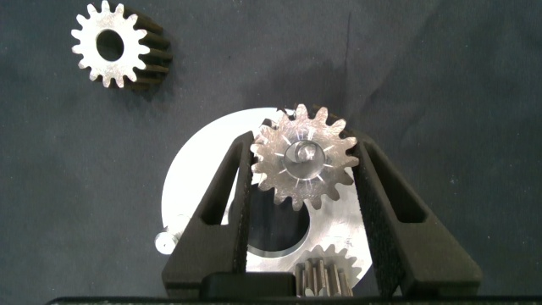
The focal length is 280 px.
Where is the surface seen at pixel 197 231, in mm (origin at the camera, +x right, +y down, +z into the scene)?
(-21, 21, 74)

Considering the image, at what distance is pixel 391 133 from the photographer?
0.155m

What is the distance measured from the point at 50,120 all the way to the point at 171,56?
0.094 meters

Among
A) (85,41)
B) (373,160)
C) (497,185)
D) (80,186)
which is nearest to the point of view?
(373,160)

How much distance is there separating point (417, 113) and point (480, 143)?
0.039m

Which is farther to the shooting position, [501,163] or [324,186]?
[501,163]

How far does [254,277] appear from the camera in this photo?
60 millimetres

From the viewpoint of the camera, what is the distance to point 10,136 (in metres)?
0.182

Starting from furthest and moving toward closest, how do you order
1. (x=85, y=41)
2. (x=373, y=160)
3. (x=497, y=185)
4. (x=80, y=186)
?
(x=80, y=186)
(x=497, y=185)
(x=85, y=41)
(x=373, y=160)

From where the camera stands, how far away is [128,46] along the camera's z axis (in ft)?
0.438

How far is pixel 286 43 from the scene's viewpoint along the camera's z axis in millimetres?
151

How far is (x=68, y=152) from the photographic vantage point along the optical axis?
0.180m

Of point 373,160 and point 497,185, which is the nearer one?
point 373,160

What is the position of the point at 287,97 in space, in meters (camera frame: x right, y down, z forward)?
(0.007, -0.032, 0.157)

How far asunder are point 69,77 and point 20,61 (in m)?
0.032

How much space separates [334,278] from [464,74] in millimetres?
133

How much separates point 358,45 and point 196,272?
13.5 centimetres

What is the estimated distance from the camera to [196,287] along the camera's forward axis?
0.064 m

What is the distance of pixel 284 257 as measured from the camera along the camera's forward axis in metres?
0.172

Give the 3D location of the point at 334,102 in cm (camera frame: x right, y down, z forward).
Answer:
(3.4, -2.8, 15.5)

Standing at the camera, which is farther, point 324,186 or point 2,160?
point 2,160

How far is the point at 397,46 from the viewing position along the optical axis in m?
0.145
